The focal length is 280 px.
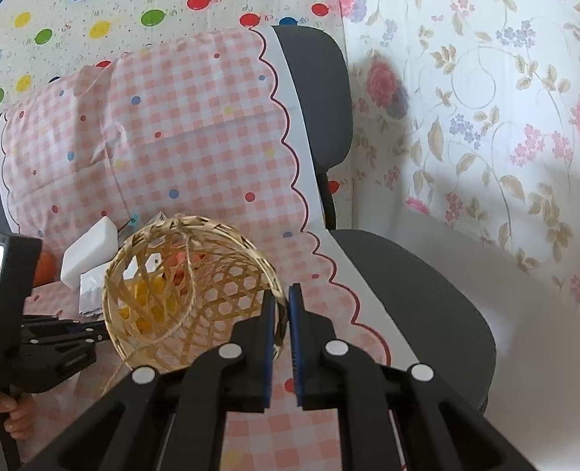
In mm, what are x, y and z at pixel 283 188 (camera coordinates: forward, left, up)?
(421, 10, 73)

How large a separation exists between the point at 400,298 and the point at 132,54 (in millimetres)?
522

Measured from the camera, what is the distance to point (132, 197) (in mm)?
374

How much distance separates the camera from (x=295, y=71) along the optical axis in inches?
14.71

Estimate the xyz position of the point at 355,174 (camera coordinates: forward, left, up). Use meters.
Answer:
(0.766, -0.190, 0.175)

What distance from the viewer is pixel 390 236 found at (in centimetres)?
69.8

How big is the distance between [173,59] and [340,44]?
46.1 centimetres

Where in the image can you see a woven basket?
[189, 287]

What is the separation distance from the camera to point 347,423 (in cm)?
5.1

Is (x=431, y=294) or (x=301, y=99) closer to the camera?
(x=431, y=294)

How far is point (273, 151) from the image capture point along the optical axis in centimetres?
40.0

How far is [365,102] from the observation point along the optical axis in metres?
0.621

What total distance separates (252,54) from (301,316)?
41.3cm

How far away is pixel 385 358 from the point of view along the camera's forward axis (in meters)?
0.205

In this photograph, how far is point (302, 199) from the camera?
0.429 metres

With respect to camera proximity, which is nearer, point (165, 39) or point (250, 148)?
point (250, 148)

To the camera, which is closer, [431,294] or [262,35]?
[431,294]

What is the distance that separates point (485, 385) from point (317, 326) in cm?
20.2
